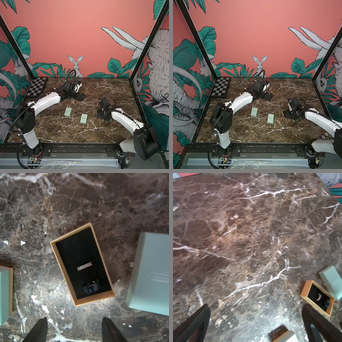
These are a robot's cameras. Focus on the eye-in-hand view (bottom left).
<question>How far is it, along the gripper's heading, from the fingertips to the mint-green lift-off lid at pixel [164, 275] in cm? No need to be exact.</question>
<answer>3</answer>
<question>Please give the horizontal and the vertical move that line up the jaws with the mint-green lift-off lid at pixel [164, 275]. Measure in cm. No need to be exact. Positive means right and down.</question>
<answer>(+9, -3)</answer>
